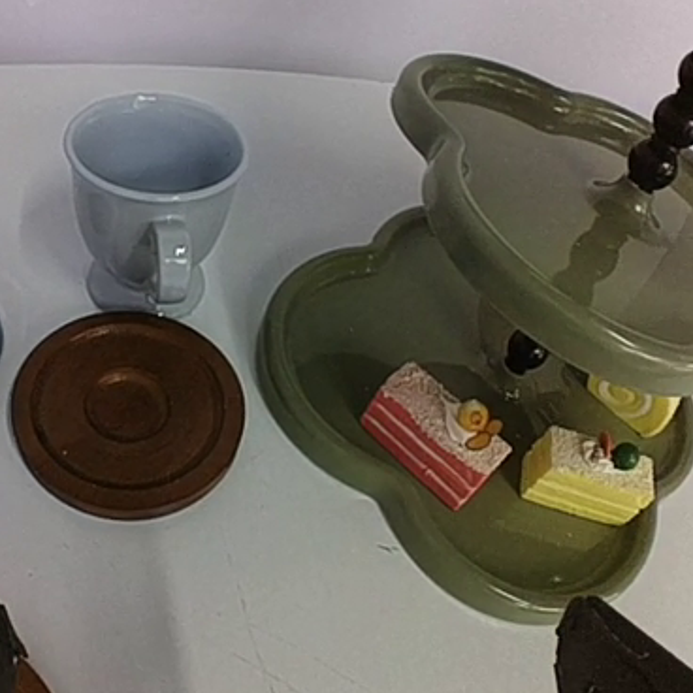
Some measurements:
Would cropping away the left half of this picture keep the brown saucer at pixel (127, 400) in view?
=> No
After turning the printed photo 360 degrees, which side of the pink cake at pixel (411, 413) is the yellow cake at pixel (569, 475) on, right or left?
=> Right
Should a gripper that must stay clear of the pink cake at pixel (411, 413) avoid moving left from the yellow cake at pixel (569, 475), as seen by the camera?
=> Yes
